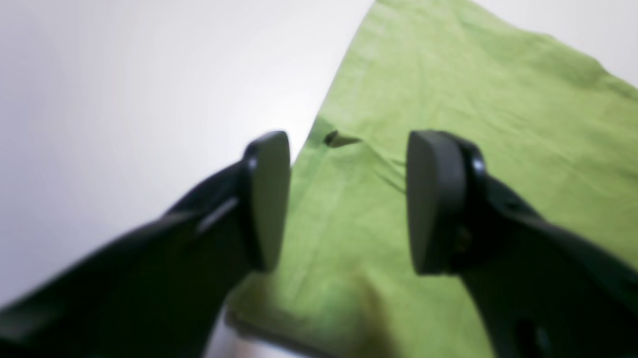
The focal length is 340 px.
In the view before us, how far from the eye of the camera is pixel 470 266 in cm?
8.8

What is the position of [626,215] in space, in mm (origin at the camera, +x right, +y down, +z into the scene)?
(224, 27, 224)

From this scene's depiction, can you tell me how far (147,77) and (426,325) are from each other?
0.23m

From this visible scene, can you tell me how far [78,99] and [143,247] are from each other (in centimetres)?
19.9

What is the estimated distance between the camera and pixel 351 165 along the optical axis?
0.22 metres

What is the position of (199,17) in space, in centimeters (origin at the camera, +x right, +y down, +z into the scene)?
(-8.8, -12.1, 26.0)

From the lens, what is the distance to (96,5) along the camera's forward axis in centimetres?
25.4

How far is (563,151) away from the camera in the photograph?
0.24 metres

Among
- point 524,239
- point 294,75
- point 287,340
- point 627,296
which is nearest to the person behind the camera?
point 627,296

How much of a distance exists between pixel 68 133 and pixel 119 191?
50 mm

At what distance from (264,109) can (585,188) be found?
237 mm

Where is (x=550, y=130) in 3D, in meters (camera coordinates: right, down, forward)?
(0.183, -0.039, 0.249)

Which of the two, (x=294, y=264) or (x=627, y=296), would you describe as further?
(x=294, y=264)

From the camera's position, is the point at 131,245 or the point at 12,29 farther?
the point at 12,29

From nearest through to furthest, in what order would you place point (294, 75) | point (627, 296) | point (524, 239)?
point (627, 296), point (524, 239), point (294, 75)

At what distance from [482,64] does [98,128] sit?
28.2cm

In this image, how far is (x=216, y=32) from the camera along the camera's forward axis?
0.836 ft

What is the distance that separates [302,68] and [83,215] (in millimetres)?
161

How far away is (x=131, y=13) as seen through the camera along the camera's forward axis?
0.25m

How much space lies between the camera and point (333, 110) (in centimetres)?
23.4

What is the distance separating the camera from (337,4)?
28.5cm

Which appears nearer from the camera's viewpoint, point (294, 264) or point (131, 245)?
point (131, 245)

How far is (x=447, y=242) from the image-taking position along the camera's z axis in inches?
3.47
